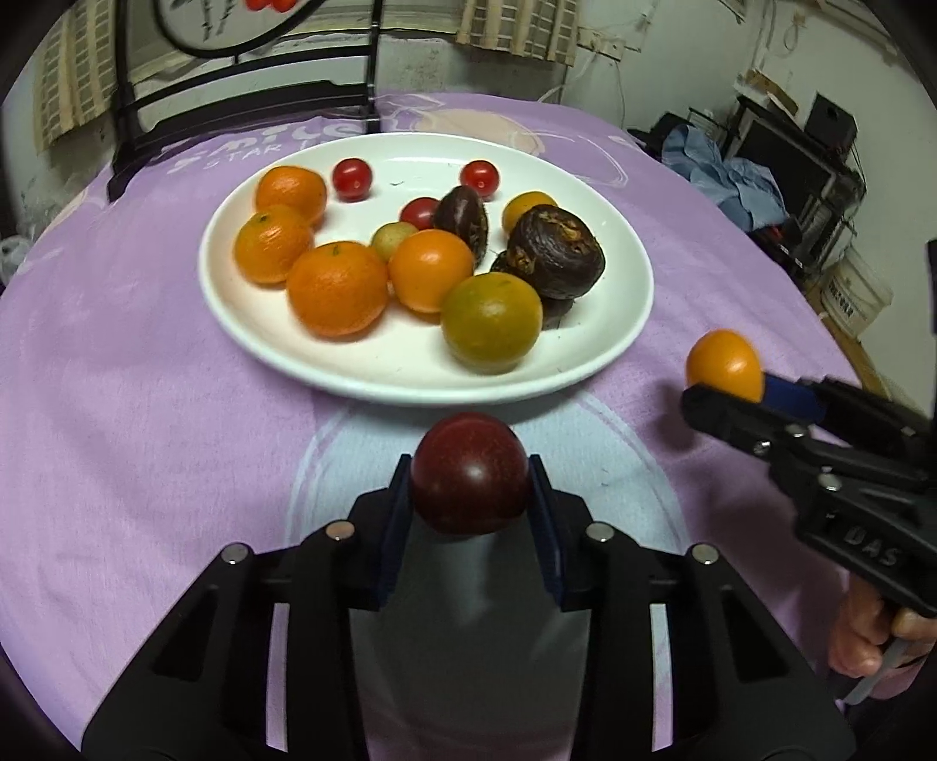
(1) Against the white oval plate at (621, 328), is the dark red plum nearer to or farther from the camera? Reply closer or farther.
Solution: closer
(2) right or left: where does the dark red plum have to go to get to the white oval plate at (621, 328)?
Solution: right
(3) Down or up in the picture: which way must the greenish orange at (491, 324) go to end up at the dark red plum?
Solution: down
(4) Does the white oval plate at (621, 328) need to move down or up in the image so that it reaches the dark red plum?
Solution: down
